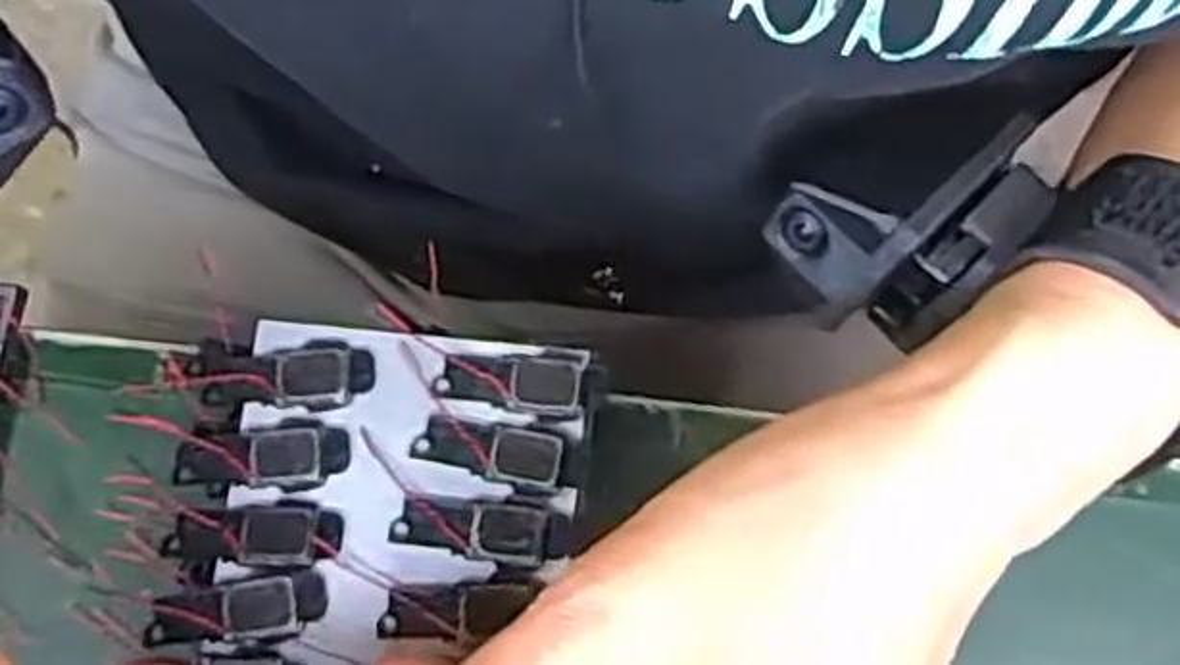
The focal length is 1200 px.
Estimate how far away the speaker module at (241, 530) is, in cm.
27.5
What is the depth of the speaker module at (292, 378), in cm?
28.6
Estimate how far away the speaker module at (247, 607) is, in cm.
27.1
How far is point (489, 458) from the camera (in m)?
0.278
